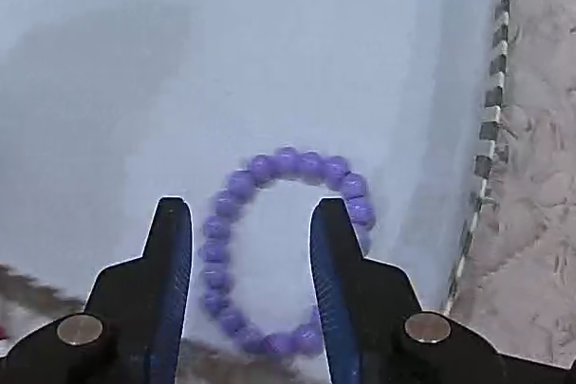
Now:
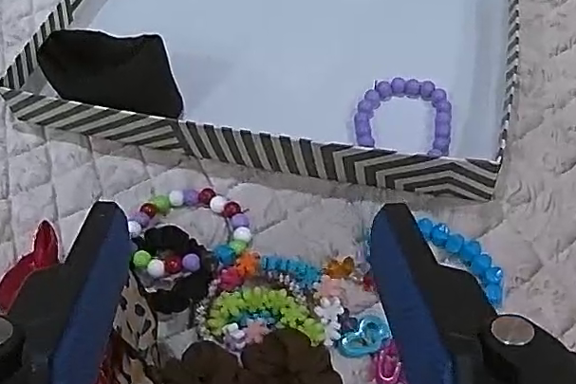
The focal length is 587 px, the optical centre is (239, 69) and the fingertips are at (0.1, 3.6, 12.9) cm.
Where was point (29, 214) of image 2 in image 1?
out of view
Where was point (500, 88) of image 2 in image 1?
[469, 160]
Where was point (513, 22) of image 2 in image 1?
[499, 23]
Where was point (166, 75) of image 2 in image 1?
out of view
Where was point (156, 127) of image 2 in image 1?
out of view
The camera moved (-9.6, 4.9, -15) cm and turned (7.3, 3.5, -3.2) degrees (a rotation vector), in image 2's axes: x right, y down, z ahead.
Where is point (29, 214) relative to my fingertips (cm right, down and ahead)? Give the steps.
Same point in image 1: out of view, so can't triangulate
Depth by eye ≈ 34.3 cm
Right of the camera ≈ -13.1 cm
Down from the camera ≈ 9.1 cm
Offset = (right, down, depth) - fingertips = (-13.1, 9.1, 34.3) - (0.1, 3.6, 12.9) = (-13.2, 5.5, 21.4) cm
Between the fingers? no
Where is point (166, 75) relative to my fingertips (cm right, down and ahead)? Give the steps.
Same point in image 1: out of view, so can't triangulate
Depth by eye ≈ 36.6 cm
Right of the camera = (x - centre x) × depth / focal length = (166 - 239) × 36.6 / 587 = -4.6 cm
Down from the camera = (y - centre y) × depth / focal length = (75 - 69) × 36.6 / 587 = 0.4 cm
Offset = (right, down, depth) - fingertips = (-4.6, 0.4, 36.6) - (0.1, 3.6, 12.9) = (-4.7, -3.2, 23.7) cm
Between the fingers? no
